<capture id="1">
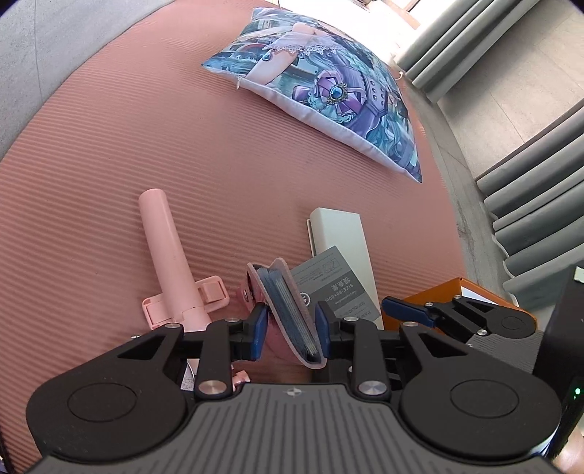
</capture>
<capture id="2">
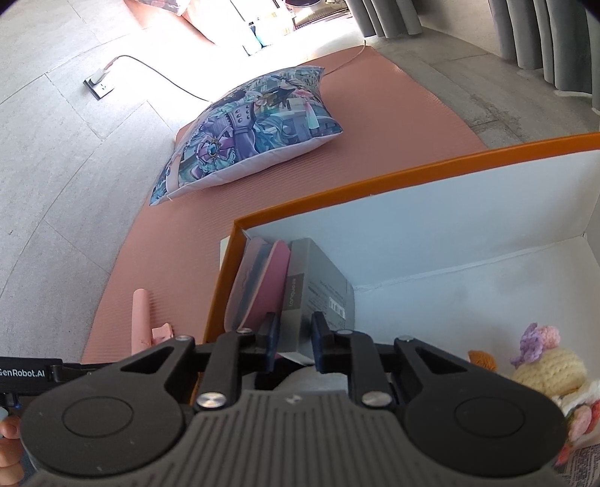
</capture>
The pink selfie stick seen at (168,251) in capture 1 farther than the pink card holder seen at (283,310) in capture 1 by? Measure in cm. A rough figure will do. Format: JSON {"value_cm": 6}
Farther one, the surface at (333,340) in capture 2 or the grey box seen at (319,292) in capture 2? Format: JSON {"value": "grey box seen at (319,292) in capture 2"}
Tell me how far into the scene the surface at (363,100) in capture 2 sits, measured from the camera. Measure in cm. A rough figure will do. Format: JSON {"value_cm": 48}
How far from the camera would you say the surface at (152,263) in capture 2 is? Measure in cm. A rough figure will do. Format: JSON {"value_cm": 47}
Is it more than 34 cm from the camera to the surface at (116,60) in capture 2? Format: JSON {"value": true}
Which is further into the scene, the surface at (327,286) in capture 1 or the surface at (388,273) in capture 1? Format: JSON {"value": "surface at (388,273) in capture 1"}
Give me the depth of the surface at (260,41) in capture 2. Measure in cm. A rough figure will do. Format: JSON {"value_cm": 197}
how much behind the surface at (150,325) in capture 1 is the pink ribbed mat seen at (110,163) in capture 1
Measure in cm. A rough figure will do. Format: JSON {"value_cm": 4}
